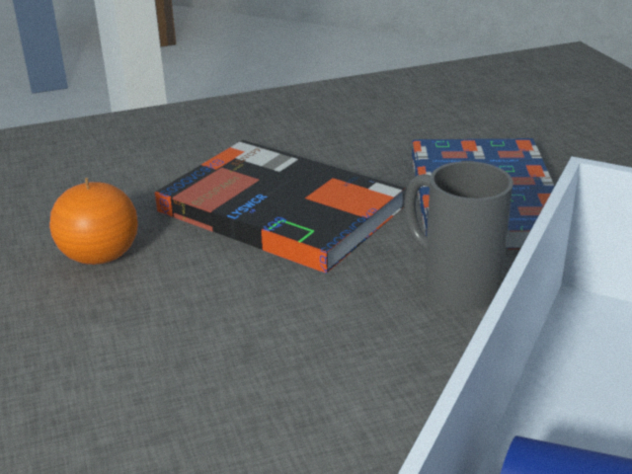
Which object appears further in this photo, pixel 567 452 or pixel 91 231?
pixel 91 231

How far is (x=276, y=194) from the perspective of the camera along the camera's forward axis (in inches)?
33.63

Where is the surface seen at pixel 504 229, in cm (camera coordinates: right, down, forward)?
(15.0, -0.6, 69.8)

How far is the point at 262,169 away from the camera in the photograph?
0.899 m

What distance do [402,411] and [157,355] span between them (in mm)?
197

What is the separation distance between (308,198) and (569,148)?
32.4 centimetres

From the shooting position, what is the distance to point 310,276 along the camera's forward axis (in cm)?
77.2

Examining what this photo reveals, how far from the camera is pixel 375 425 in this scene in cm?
61.4

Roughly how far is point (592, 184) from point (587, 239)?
5.1 centimetres

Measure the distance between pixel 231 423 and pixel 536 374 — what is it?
22.8cm

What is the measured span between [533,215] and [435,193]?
16.6 cm

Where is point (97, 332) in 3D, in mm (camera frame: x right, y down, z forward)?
(-176, 77, 711)

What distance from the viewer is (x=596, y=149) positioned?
0.972m

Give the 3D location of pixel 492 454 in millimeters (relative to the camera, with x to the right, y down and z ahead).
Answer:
(118, 145, 583)

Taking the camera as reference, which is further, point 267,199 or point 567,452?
point 267,199

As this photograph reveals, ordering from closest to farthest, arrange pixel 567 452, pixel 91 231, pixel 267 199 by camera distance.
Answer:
pixel 567 452, pixel 91 231, pixel 267 199

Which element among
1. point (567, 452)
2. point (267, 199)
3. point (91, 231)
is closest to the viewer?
point (567, 452)

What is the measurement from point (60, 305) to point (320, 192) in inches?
10.51

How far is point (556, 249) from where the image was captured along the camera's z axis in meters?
0.674

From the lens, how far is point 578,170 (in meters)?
0.686

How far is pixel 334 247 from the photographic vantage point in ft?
2.550

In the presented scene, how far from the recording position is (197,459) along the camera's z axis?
1.937 feet
